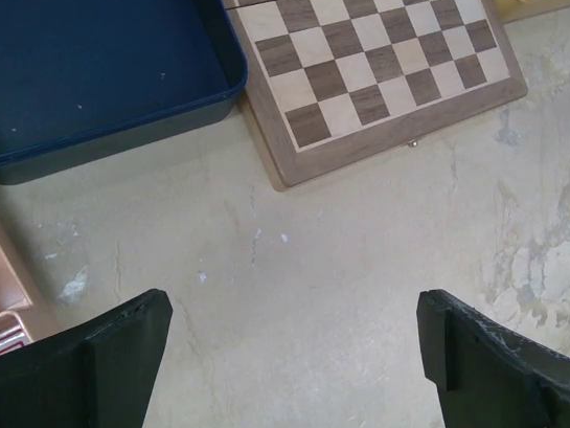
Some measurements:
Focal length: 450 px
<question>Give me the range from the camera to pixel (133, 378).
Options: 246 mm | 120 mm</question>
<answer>120 mm</answer>
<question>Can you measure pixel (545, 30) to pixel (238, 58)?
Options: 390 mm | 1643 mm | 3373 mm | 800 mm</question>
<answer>390 mm</answer>
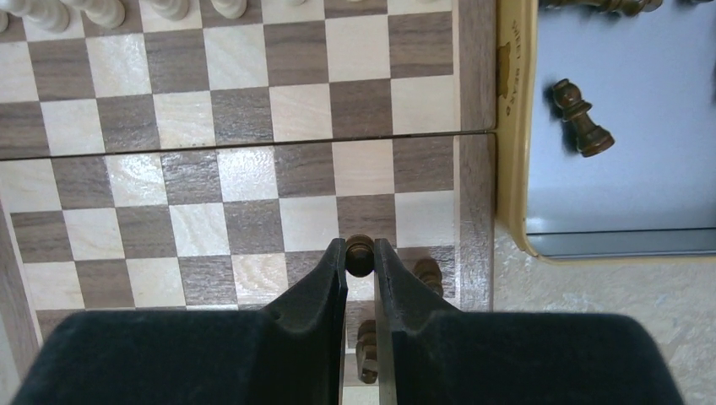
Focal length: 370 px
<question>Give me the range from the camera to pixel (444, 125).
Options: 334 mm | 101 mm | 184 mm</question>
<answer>184 mm</answer>
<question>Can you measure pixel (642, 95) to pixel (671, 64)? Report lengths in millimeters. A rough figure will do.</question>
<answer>21 mm</answer>
